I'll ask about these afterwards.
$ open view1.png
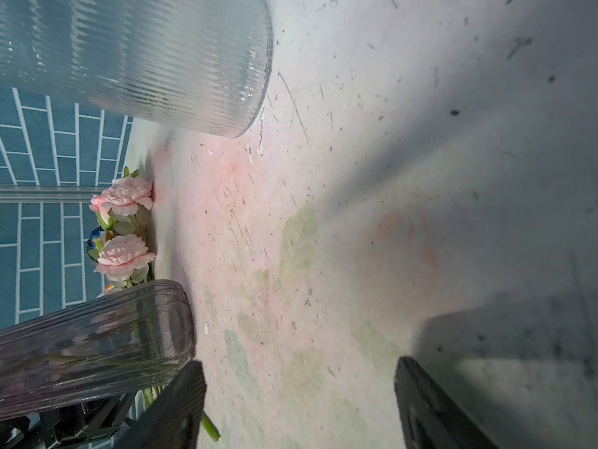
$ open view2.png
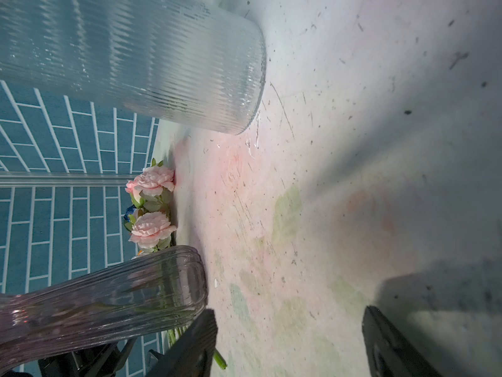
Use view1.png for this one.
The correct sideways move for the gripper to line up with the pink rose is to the left.
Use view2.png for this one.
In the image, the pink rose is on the left.
